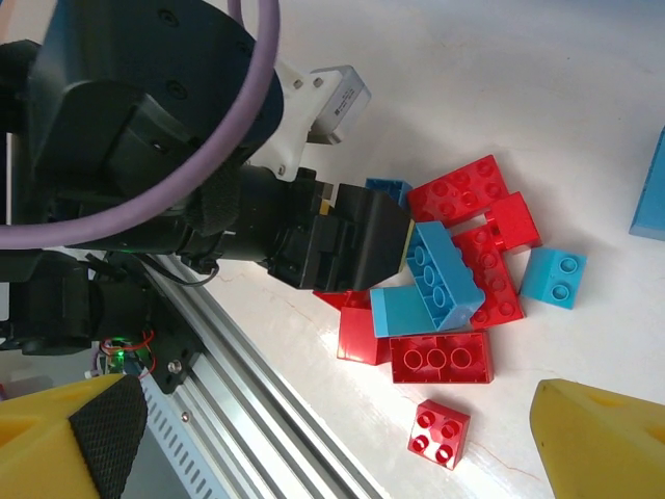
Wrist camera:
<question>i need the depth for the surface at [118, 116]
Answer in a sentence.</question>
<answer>The surface at [118, 116] sits about 11.9 cm away.</answer>
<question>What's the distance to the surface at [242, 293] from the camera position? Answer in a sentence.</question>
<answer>The camera is 39.0 cm from the surface at [242, 293].</answer>
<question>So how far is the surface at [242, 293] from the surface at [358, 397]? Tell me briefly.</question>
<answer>14.8 cm or so.</answer>
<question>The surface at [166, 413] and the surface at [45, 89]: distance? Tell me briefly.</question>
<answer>Best guess: 38.2 cm.</answer>
